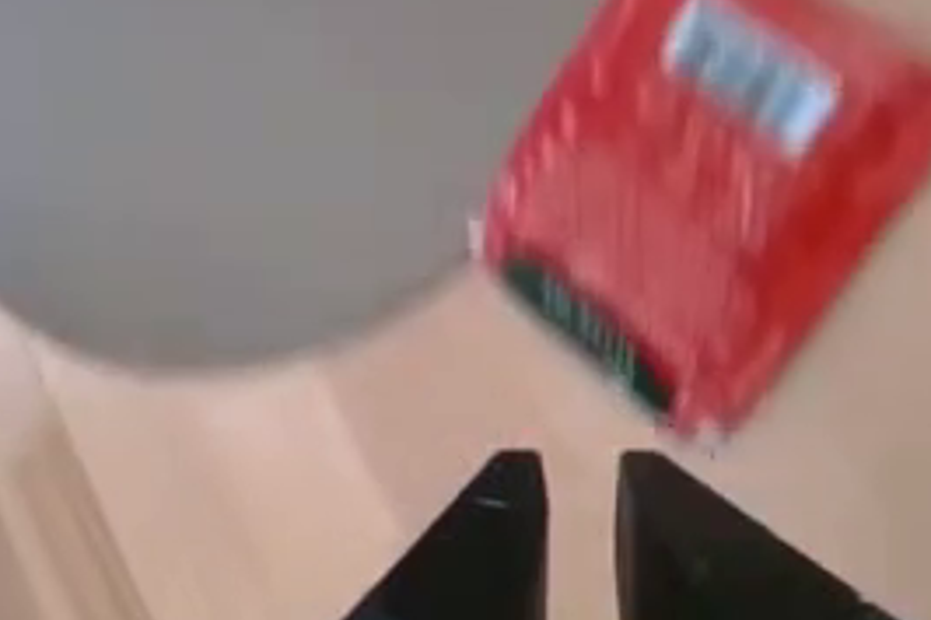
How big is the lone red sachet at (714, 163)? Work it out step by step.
Actual size ≈ 7.3 cm
Endpoints: (589, 353), (824, 0)
Size in pixels = sqrt((824 - 589)^2 + (353 - 0)^2) = 424 px
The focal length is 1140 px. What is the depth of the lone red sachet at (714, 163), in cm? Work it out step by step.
Depth = focal length * actual size / size in pixels = 1140 * 7.3 / 424 = 19.6 cm
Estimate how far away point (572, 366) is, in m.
0.216
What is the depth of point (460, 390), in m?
0.232
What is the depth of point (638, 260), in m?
0.204
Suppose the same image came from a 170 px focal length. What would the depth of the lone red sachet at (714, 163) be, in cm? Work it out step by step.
Depth = focal length * actual size / size in pixels = 170 * 7.3 / 424 = 2.9 cm
